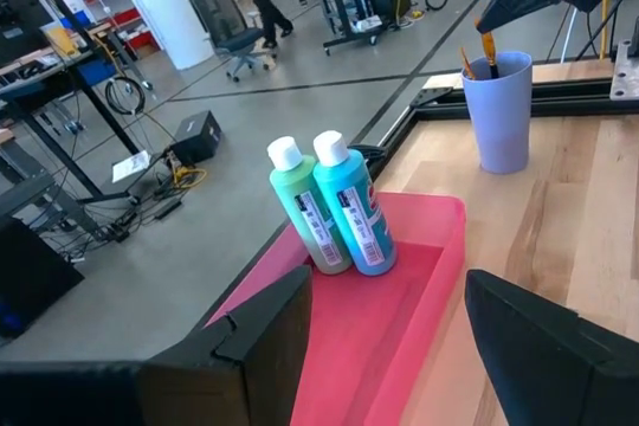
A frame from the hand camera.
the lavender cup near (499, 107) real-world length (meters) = 0.14
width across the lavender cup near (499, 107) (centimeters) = 7
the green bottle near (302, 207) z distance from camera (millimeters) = 379
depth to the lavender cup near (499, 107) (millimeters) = 425
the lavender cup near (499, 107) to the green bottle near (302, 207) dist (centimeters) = 25
